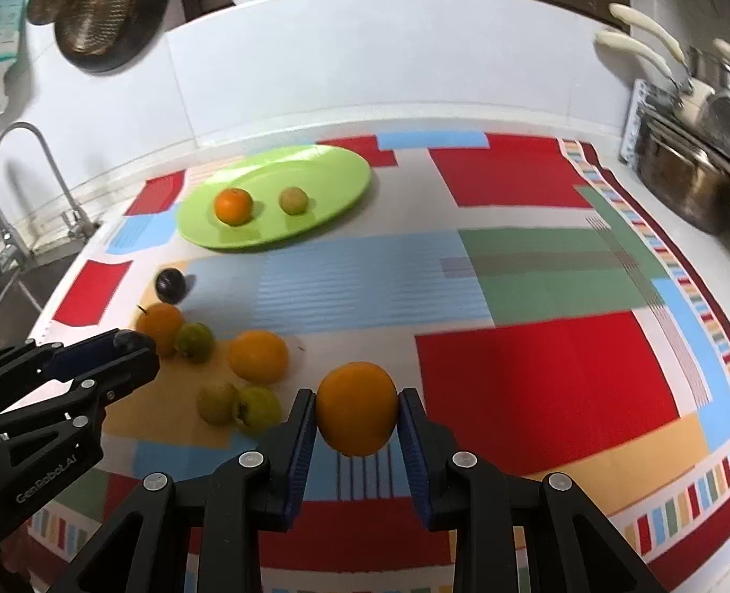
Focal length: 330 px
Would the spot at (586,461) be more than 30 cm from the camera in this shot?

No.

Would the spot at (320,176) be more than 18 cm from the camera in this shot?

Yes.

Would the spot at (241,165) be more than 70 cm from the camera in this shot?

No.

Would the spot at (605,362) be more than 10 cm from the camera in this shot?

Yes.

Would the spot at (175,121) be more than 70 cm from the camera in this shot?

No.

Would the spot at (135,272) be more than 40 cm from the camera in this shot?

No.

